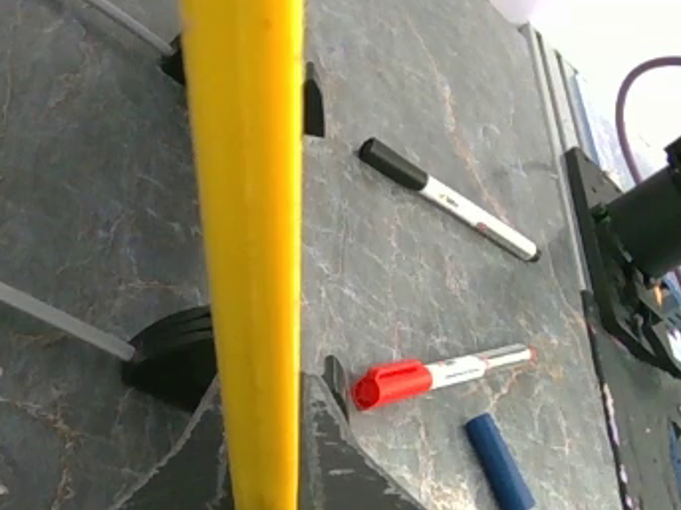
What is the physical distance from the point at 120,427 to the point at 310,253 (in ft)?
0.442

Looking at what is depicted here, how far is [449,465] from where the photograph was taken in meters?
0.334

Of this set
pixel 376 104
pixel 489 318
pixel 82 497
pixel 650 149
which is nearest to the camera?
pixel 82 497

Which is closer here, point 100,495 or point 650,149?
point 100,495

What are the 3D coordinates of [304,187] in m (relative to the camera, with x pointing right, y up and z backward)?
(-0.016, 0.029, -0.370)

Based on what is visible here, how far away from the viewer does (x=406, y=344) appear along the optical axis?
36.0 centimetres

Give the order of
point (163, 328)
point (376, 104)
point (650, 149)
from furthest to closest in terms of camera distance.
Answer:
point (650, 149)
point (376, 104)
point (163, 328)

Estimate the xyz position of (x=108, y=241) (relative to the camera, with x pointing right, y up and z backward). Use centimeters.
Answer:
(-7.2, 0.4, -26.3)

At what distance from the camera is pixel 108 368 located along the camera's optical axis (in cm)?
23.7

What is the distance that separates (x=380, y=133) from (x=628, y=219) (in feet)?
0.743

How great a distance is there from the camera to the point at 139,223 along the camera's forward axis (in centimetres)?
27.8

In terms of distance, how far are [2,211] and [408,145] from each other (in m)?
0.274

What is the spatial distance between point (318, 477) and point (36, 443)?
0.134 m

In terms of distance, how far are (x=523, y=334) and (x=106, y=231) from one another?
25.2 centimetres

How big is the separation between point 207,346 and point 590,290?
14.61 inches

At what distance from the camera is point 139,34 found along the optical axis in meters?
0.334

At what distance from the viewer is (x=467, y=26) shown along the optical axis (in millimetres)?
685

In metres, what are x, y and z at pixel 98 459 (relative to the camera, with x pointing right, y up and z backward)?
(-0.063, -0.053, -0.218)

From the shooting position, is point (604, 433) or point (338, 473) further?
point (604, 433)

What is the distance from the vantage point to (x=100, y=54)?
313 mm

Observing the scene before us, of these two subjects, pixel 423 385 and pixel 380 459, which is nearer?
pixel 380 459

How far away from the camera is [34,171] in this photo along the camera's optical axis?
0.840ft

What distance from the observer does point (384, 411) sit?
322mm
